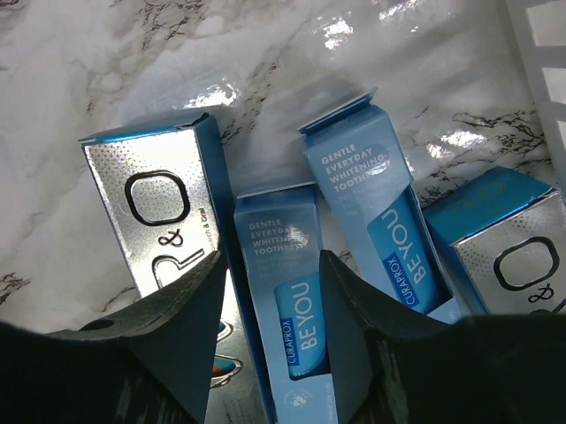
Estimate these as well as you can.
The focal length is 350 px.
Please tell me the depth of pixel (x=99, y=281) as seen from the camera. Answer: 206 mm
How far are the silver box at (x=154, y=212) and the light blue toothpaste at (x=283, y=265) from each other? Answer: 63 mm
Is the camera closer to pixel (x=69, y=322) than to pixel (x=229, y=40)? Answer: No
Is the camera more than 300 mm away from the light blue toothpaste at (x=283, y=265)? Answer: No
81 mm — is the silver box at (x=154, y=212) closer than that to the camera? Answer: No
